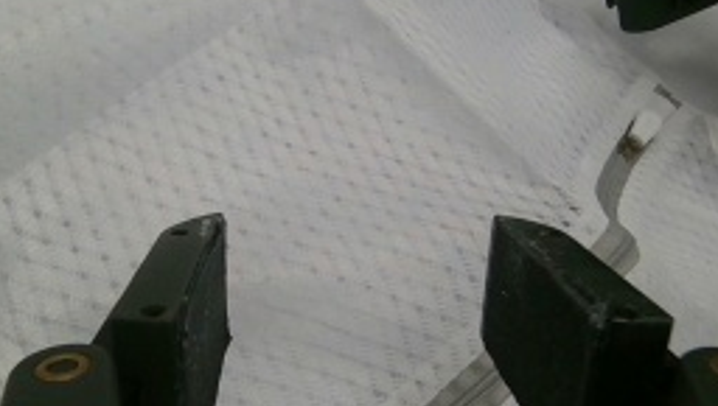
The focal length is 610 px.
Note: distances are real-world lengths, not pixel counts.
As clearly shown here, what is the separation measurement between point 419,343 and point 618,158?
0.446 feet

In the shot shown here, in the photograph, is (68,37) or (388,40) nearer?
(68,37)

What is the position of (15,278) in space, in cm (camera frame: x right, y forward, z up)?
(-8.1, 13.3, -1.8)

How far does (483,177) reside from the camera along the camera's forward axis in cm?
22.1

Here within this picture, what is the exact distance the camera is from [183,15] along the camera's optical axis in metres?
0.190

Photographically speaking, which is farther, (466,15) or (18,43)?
(466,15)

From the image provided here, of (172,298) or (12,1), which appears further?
(12,1)

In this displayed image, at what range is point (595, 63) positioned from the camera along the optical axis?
290 mm

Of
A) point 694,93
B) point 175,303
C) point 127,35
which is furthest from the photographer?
point 694,93

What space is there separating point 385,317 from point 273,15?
4.28 inches

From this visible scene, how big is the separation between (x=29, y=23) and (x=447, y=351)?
0.151 m

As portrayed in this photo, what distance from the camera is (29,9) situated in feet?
0.547

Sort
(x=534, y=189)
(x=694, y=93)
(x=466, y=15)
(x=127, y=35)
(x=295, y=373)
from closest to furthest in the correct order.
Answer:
(x=295, y=373), (x=127, y=35), (x=534, y=189), (x=466, y=15), (x=694, y=93)

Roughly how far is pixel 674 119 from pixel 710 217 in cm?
5.0

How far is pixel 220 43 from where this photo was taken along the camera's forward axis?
7.63 inches

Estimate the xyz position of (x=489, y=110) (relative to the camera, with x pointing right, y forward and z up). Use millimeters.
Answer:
(49, 241, 35)

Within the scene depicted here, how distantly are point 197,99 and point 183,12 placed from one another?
3.1 cm

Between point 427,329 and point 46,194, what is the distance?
0.111 meters

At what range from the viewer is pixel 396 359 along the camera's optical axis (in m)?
0.169

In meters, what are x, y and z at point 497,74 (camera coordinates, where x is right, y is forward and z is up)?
(0.054, 0.255, 0.051)

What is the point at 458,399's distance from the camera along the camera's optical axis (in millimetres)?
171

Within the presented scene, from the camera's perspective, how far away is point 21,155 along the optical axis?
149 mm

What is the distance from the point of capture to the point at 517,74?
0.854 ft
